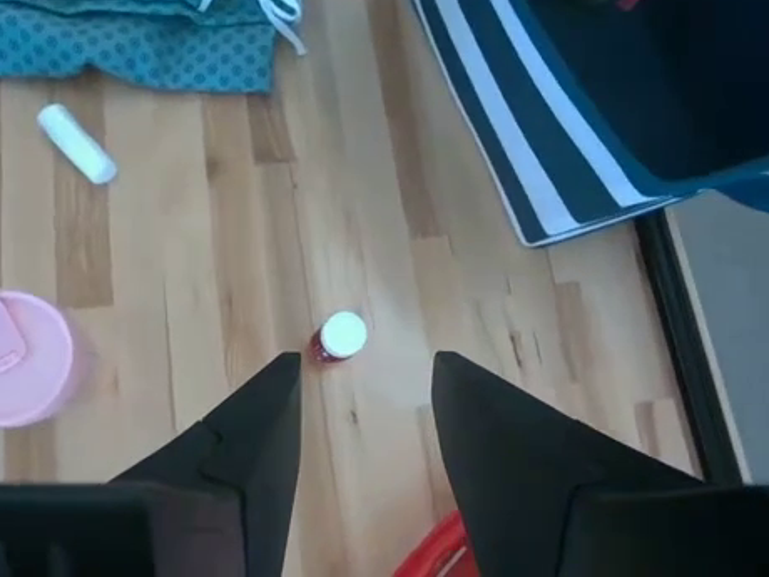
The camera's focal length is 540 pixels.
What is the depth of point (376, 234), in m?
0.486
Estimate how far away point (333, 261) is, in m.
0.477
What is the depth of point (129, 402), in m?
0.435
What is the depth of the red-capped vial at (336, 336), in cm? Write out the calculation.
Physical span: about 3.0 cm
Endpoints: (323, 323), (355, 355)
Apparent span = sqrt((355 - 323)^2 + (355 - 323)^2) = 45 px
Distance = focal length * physical span / apparent span = 540 * 3.0 / 45 = 36.0 cm
